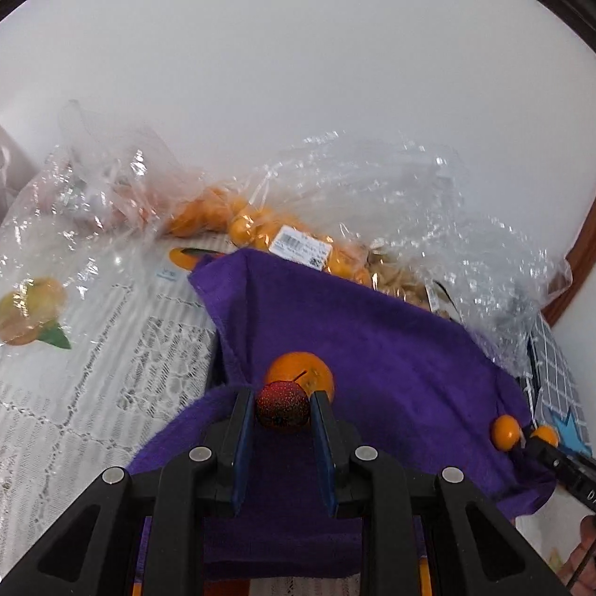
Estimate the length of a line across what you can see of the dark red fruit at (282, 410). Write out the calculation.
Actual size ~ 2.1 cm
Opposite edges: (282, 380), (282, 430)
Size in pixels = 430 - 380 = 50 px
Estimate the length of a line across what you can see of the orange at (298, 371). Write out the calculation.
Actual size ~ 3.6 cm
Opposite edges: (271, 364), (333, 380)
Size in pixels = sqrt((333 - 271)**2 + (380 - 364)**2) = 64 px
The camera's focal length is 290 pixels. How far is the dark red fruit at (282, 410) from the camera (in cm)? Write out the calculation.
Distance from the camera = focal length * actual size / size in pixels = 290 * 2.1 / 50 = 12.2 cm
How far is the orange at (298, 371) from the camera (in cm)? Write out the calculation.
Distance from the camera = focal length * actual size / size in pixels = 290 * 3.6 / 64 = 16.3 cm
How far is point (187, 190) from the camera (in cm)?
25.3
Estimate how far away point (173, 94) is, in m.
0.27
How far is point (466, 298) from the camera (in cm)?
30.5
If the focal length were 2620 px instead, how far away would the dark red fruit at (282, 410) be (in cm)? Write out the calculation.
Distance from the camera = focal length * actual size / size in pixels = 2620 * 2.1 / 50 = 110.0 cm
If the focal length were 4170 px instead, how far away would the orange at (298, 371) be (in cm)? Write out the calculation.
Distance from the camera = focal length * actual size / size in pixels = 4170 * 3.6 / 64 = 234.6 cm
